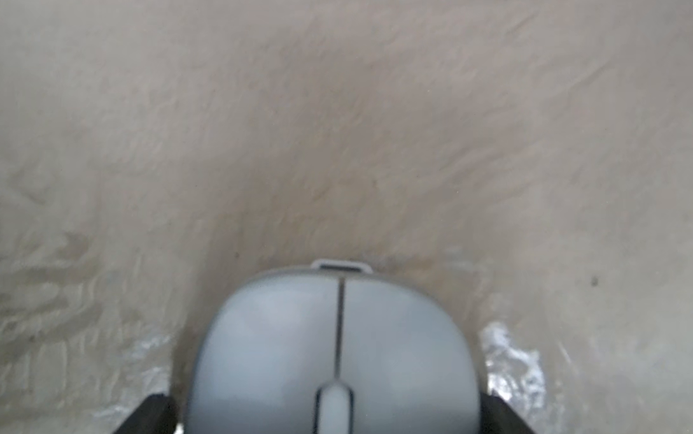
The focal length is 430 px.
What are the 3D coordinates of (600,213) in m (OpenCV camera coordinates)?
(0.053, -0.001, 0.095)

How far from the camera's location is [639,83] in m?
0.09

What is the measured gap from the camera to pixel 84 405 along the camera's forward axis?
10.2 centimetres

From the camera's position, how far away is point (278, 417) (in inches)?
3.12

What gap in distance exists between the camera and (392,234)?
95 millimetres

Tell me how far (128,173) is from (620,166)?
0.343 ft

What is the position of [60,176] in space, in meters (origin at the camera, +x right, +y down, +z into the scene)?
(-0.063, -0.008, 0.090)

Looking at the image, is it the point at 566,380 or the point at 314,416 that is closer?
the point at 314,416

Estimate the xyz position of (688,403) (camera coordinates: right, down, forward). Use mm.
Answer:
(76, 38, 104)

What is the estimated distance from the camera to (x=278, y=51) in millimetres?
86

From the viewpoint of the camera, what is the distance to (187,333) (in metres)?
0.10

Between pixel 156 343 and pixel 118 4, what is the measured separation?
0.07 metres

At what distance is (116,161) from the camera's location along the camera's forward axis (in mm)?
90

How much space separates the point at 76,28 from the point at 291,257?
0.06m

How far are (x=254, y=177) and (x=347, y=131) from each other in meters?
0.02

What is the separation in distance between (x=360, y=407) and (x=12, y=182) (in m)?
0.09

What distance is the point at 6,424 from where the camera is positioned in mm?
103

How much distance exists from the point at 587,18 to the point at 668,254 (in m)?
0.05

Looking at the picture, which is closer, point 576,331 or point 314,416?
point 314,416

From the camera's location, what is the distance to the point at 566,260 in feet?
0.32
